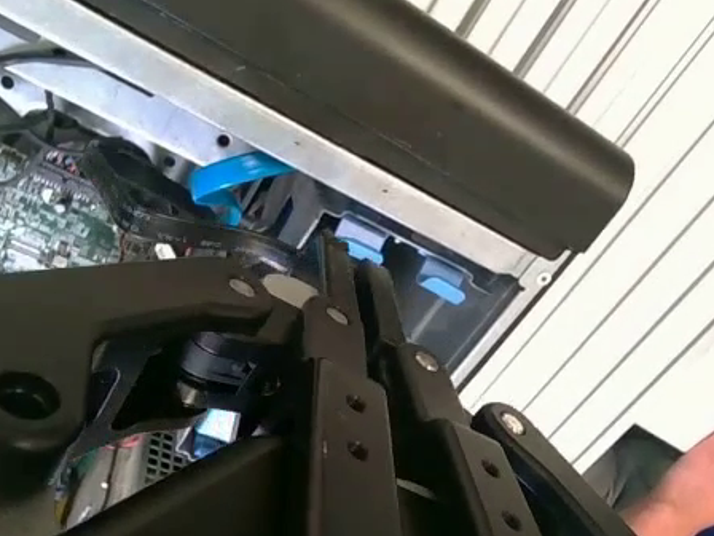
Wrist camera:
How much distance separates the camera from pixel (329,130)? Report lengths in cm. 16.6 centimeters
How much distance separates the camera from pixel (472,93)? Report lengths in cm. 17.0 centimeters
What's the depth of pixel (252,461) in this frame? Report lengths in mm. 83 millimeters
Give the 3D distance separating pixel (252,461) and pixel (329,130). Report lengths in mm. 104 millimeters
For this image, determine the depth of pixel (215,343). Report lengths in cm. 10.6 centimeters
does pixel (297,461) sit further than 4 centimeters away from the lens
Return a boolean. True
